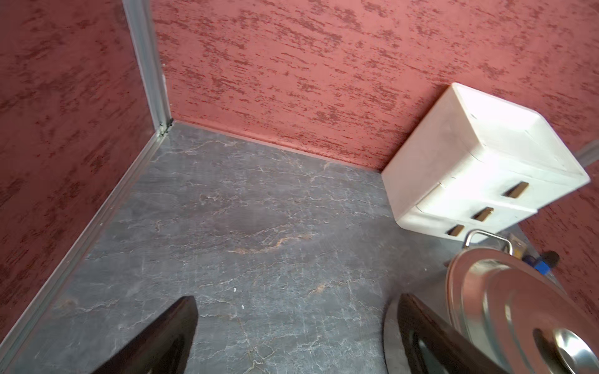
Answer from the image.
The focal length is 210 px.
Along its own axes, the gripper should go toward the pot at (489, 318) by 9in to the right and 6in down.
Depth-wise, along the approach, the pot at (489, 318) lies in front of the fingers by 4in.
